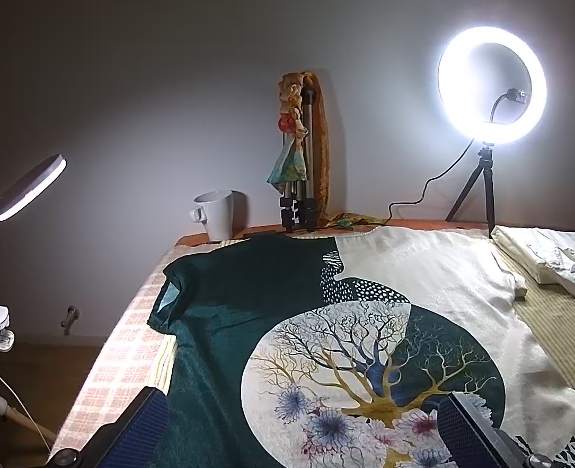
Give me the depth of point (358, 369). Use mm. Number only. 330
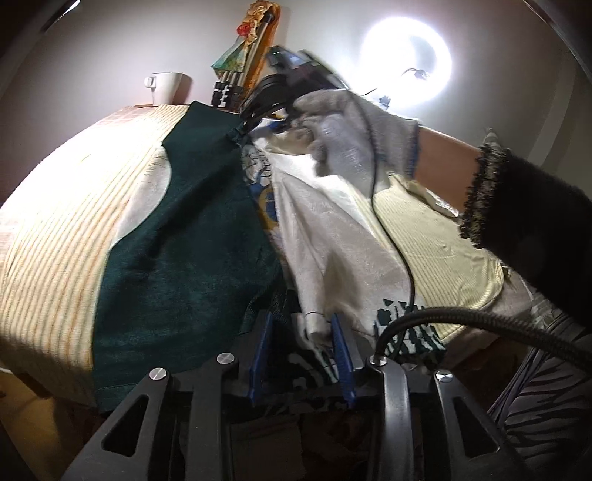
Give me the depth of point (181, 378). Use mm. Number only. 68
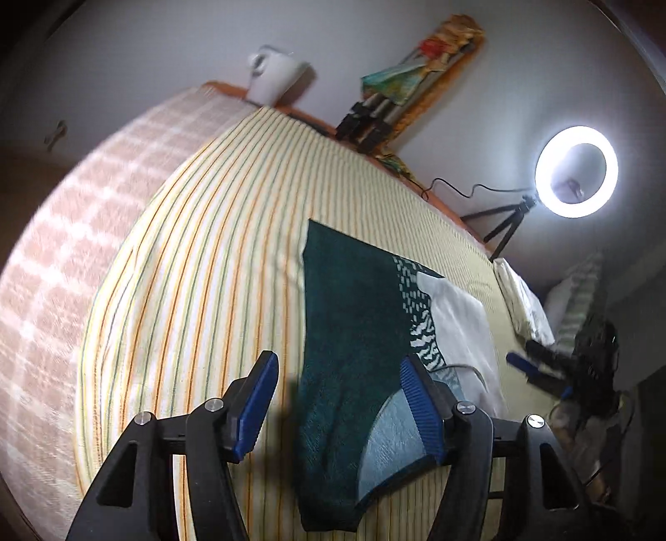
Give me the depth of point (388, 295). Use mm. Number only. 224
